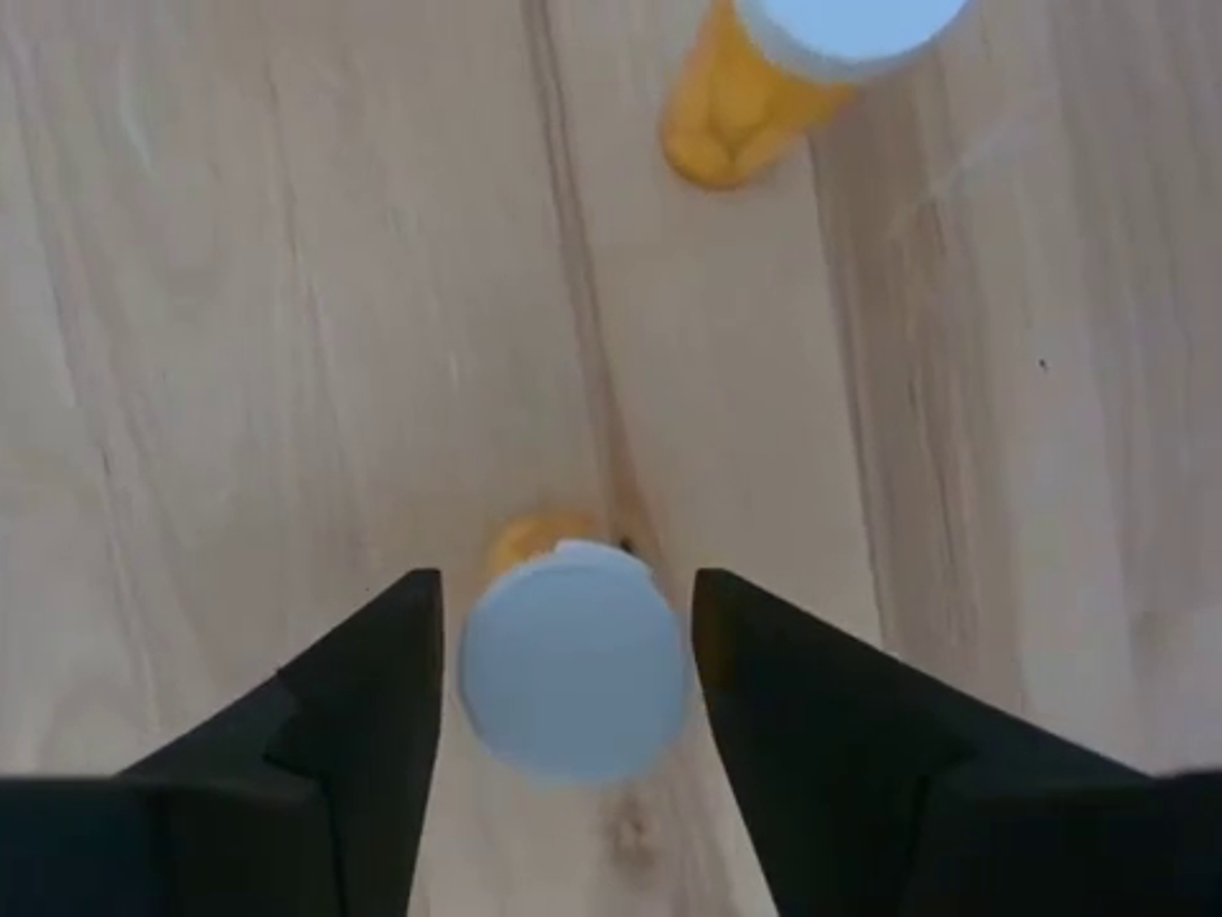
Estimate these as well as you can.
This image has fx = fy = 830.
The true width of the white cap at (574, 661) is 2.6 cm.
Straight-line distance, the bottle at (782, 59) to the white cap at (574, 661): 7.2 cm.
